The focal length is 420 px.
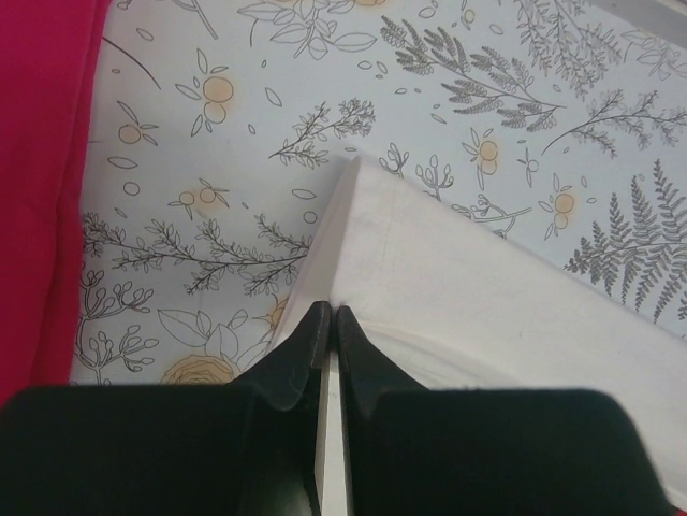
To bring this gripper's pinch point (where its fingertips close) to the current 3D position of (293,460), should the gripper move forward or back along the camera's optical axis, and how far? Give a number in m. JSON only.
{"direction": "back", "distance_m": 0.094}

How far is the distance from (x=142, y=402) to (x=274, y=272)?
167mm

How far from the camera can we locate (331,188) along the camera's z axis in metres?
0.201

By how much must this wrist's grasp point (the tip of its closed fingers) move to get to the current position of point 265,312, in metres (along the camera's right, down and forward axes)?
(-0.032, 0.006, 0.051)

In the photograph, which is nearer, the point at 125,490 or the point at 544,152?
the point at 125,490

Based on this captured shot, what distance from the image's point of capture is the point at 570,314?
0.243 meters

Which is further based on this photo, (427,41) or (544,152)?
(544,152)

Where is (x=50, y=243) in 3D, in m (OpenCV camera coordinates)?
(-0.108, -0.007, 0.159)

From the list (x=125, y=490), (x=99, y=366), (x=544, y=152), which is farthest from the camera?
(x=544, y=152)

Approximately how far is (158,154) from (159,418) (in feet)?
0.563

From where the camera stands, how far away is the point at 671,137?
25.0 centimetres

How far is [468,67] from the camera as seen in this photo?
212mm

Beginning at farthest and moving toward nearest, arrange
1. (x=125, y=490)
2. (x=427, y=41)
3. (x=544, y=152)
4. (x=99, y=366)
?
(x=544, y=152), (x=427, y=41), (x=99, y=366), (x=125, y=490)

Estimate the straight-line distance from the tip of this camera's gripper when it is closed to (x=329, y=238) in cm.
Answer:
5.8

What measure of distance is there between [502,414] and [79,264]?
7.12 inches

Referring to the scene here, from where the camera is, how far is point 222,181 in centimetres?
18.8

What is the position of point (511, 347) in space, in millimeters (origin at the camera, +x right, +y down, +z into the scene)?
(97, 47, 231)

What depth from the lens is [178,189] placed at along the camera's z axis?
0.184m

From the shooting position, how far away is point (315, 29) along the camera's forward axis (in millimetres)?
191

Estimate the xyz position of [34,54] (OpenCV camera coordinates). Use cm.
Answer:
(-10.3, -7.1, 14.3)

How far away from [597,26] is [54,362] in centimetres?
31.5

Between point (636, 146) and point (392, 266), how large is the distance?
0.169m

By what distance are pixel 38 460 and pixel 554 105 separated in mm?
262

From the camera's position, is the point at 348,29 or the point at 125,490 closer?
the point at 125,490

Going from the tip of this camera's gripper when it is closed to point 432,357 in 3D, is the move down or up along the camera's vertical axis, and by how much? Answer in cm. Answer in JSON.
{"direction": "down", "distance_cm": 3.1}

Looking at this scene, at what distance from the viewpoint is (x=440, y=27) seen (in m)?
0.205

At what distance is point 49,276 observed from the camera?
6.31 inches
